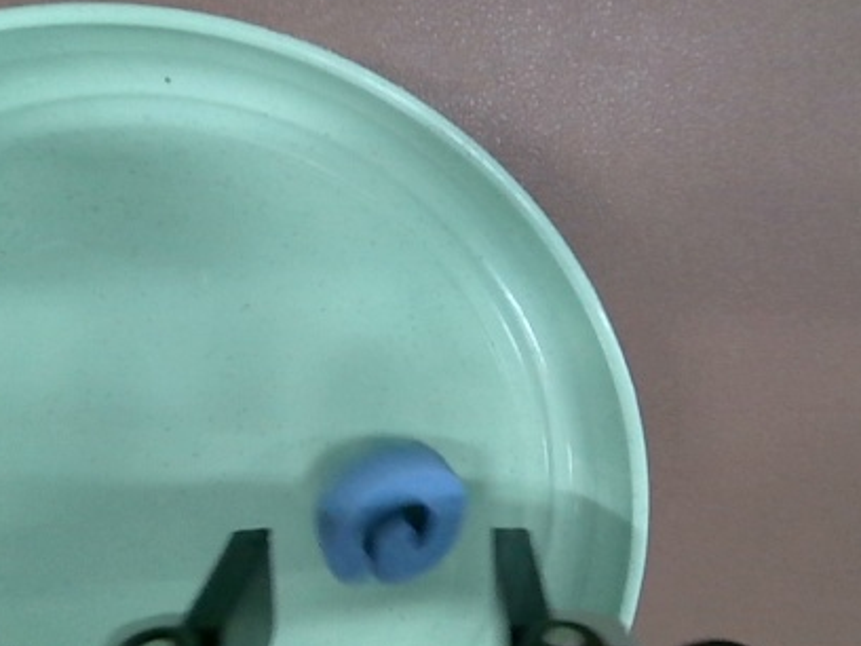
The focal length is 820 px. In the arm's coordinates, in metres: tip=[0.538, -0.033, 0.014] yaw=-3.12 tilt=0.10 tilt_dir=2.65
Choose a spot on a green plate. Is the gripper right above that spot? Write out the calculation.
Green plate: pixel (102, 269)
Spot straight below the gripper: (379, 570)
Error right in the picture ~ -0.053 m
Error up in the picture ~ 0.061 m
Picture right, in the arm's axes = (cos(yaw), sin(yaw)) = (cos(-3.12), sin(-3.12)) = (-1.000, -0.022)
Picture up, in the arm's axes = (-sin(yaw), cos(yaw)) = (0.022, -1.000)
Move = error right * picture right + error up * picture up = -0.053 * (-1.000, -0.022) + 0.061 * (0.022, -1.000) = (0.054, -0.060) m
Goal = tip + move = (0.538, -0.033) + (0.054, -0.060) = (0.592, -0.093) m
Distance to move = sqrt(0.054**2 + (-0.060)**2) = 0.081 m
Lined up (within 0.02 m)? 0.081 >= 0.02, so no
